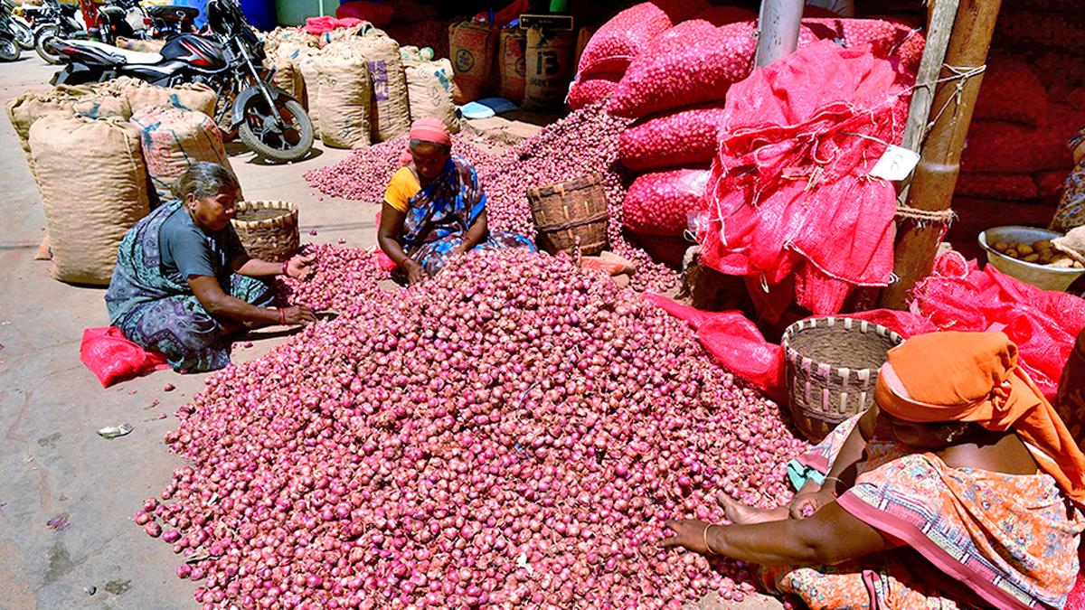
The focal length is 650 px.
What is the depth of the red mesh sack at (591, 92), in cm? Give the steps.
Edges: (565, 98), (617, 85)
Physical size ≈ 36.5 cm
Size in the image = √((617 - 565)² + (98 - 85)²) = 54 px
Depth = focal length × physical size / size in the image = 650 × 36.5 / 54 = 439.4 cm
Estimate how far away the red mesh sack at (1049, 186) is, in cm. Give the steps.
Edges: (1033, 175), (1068, 175)
Physical size ≈ 19.8 cm
Size in the image = 1068 - 1033 = 35 px
Depth = focal length × physical size / size in the image = 650 × 19.8 / 35 = 367.7 cm
